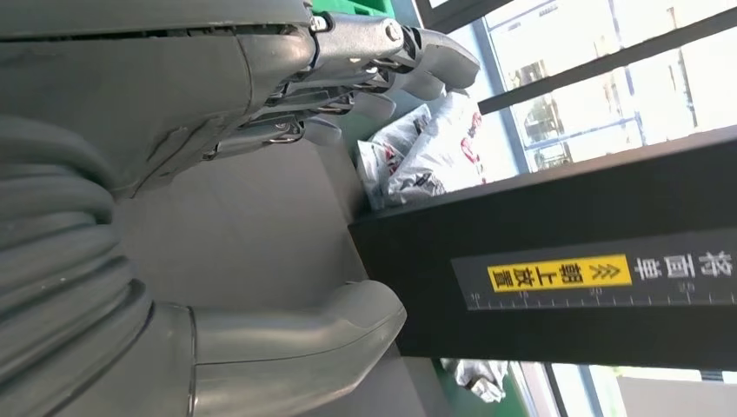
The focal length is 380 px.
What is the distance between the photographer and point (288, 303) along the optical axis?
25.5 centimetres

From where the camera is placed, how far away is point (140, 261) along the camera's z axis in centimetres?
17.9

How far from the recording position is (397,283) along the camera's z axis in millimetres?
325
